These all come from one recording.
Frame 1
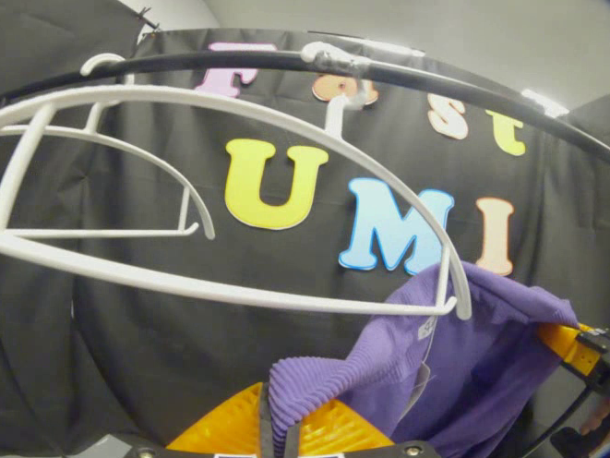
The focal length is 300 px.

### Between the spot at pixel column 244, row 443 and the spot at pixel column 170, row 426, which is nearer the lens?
The spot at pixel column 244, row 443, it seems.

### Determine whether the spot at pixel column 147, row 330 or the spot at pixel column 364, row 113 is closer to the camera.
The nearer one is the spot at pixel column 147, row 330.

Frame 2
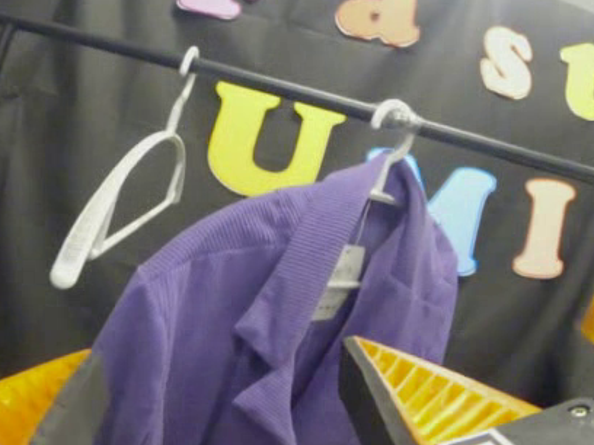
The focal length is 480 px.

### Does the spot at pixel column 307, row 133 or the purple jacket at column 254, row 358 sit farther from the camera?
I'd go with the spot at pixel column 307, row 133.

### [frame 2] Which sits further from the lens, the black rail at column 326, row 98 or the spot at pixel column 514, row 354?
Probably the spot at pixel column 514, row 354.

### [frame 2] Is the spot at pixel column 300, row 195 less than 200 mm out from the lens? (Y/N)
N

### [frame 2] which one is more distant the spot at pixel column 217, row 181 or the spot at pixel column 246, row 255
The spot at pixel column 217, row 181 is the more distant one.

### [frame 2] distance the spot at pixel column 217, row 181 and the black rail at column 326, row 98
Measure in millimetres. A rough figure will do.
That's roughly 724 mm.

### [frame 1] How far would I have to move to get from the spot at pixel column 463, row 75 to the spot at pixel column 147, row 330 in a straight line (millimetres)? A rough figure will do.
roughly 1631 mm

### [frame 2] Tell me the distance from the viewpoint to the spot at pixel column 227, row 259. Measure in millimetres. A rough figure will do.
Roughly 358 mm from the viewpoint.

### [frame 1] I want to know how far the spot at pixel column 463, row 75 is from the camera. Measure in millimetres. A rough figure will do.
982 mm.

